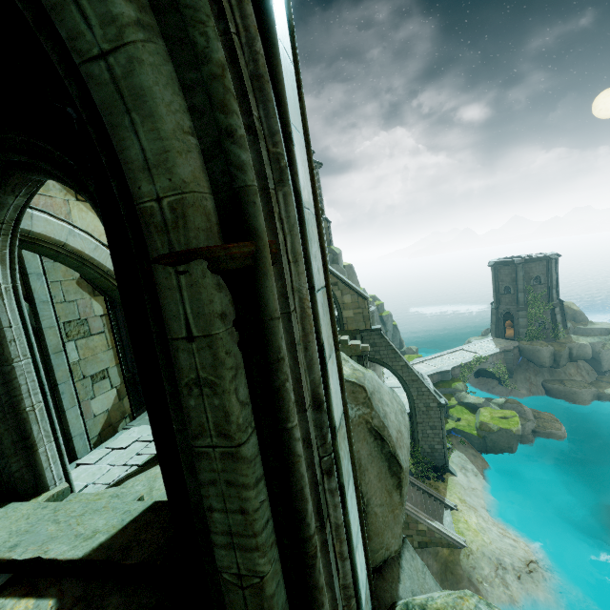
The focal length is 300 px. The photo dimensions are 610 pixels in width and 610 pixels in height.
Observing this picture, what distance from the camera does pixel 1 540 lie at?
374cm

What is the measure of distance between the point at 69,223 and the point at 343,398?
6704 mm

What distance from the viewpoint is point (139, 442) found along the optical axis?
33.1ft

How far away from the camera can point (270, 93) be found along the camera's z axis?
1.46 m

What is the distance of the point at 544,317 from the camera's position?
35250 mm

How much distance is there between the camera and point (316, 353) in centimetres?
175

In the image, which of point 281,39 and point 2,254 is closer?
point 281,39

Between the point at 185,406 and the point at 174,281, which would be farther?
the point at 185,406

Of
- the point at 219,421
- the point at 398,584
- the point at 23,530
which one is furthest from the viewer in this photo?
the point at 23,530

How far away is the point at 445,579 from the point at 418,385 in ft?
34.6

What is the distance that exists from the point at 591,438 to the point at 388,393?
38405 millimetres

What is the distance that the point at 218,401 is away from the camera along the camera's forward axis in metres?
1.42

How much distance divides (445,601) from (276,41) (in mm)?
4194

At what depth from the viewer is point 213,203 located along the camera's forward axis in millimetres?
1439

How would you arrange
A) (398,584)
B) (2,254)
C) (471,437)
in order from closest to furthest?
(398,584), (2,254), (471,437)

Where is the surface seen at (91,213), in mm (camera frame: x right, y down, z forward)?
(-4648, -1998, 6625)

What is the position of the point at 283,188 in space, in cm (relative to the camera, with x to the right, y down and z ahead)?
(-11, -61, 158)

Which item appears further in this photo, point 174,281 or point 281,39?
point 281,39

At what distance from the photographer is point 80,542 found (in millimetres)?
3510

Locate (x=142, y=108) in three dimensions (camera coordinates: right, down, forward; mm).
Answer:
(-626, -759, 1176)

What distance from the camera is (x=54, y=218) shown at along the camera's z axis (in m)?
5.87

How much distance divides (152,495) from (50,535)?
4.07 ft

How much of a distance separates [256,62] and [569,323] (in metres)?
49.1
